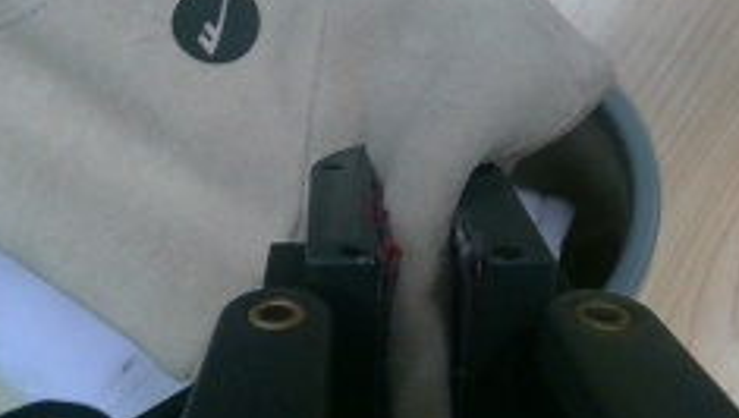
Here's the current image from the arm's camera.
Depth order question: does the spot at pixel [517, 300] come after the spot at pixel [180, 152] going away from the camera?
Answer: no
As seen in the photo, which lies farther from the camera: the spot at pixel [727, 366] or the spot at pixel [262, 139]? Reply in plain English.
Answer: the spot at pixel [727, 366]
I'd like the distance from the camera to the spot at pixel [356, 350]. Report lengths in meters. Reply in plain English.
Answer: Maybe 0.079 m.
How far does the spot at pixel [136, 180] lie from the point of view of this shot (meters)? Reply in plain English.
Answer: Maybe 0.118 m.
